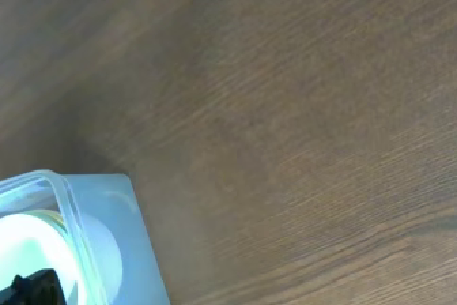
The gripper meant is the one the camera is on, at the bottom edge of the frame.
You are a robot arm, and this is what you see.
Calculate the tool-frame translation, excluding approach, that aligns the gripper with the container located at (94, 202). Left 148 mm / down 128 mm
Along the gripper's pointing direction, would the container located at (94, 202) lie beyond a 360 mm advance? No
